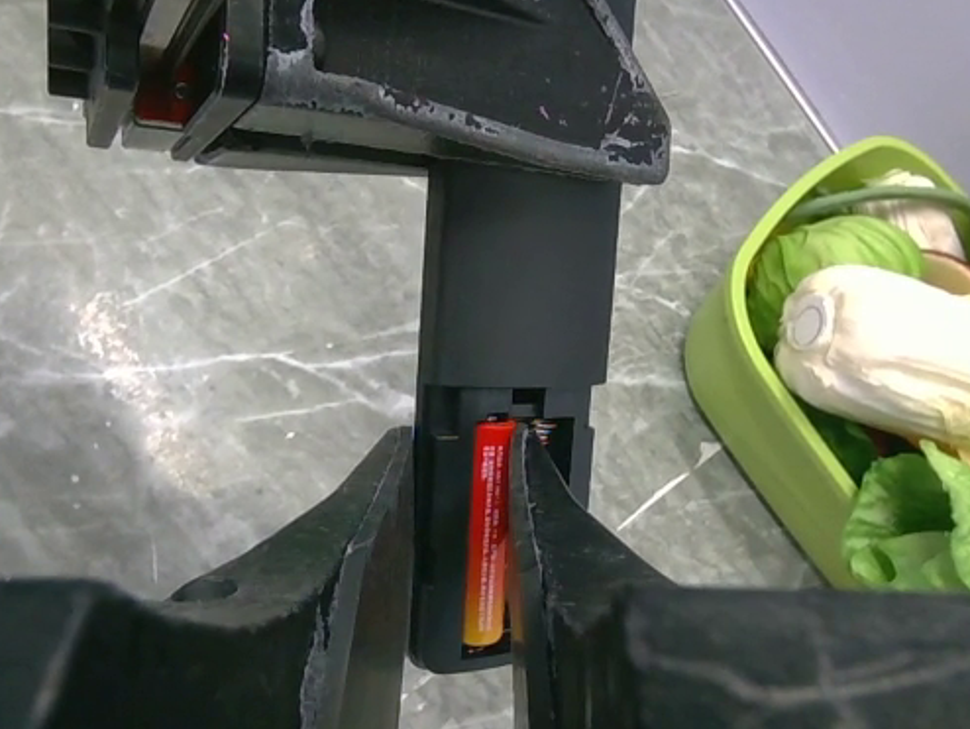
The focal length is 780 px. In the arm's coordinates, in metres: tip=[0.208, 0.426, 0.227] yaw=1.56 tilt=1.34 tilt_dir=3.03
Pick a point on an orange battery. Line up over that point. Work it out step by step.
Orange battery: pixel (493, 435)
Spot straight below the gripper: (460, 446)
Gap right in the picture ≈ 0.002 m
Gap up in the picture ≈ -0.002 m
Picture right, in the arm's axes = (cos(yaw), sin(yaw)) = (cos(1.56), sin(1.56)) = (0.011, 1.000)
Picture up, in the arm's axes = (-sin(yaw), cos(yaw)) = (-1.000, 0.011)
Move = gap right × picture right + gap up × picture up = 0.002 × (0.011, 1.000) + (-0.002) × (-1.000, 0.011) = (0.002, 0.002) m
New position = tip + move = (0.208, 0.426) + (0.002, 0.002) = (0.210, 0.428) m
Length of the move = √(0.002² + 0.002²) = 0.003 m
Lined up to begin with (within 0.02 m)? 0.003 < 0.02, so yes
